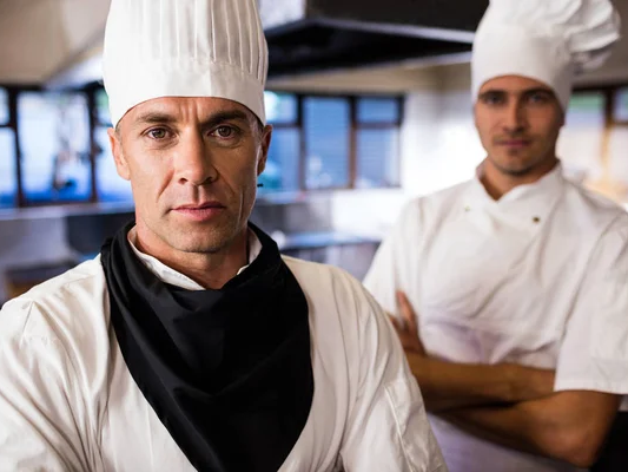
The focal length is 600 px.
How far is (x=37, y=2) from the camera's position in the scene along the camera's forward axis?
554 cm

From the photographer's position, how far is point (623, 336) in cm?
132

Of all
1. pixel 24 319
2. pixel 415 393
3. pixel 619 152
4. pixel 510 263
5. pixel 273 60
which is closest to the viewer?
pixel 24 319

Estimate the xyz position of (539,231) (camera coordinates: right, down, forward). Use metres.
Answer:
(0.57, -0.01, 1.50)

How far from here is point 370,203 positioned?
324 inches

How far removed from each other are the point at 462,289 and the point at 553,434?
414mm

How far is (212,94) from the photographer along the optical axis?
964 millimetres

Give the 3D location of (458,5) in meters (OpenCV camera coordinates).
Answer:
(0.34, -0.54, 1.40)

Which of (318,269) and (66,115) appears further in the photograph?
(66,115)

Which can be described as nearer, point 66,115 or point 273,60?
point 273,60

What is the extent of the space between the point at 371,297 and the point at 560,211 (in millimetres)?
618

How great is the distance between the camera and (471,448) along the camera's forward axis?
156cm

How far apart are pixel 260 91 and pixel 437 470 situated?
774mm

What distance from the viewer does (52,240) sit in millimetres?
6090

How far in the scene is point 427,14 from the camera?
129 cm

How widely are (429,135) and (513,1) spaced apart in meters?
7.15

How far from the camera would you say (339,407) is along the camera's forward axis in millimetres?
1100

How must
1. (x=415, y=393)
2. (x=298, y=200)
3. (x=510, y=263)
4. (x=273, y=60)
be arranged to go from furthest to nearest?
(x=298, y=200)
(x=273, y=60)
(x=510, y=263)
(x=415, y=393)

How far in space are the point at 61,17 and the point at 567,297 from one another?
2.53 meters

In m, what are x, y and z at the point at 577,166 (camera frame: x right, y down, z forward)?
(2.77, -0.72, 6.23)

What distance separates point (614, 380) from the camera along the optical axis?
131cm

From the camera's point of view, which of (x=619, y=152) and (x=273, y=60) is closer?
(x=273, y=60)

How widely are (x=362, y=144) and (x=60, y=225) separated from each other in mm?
4071
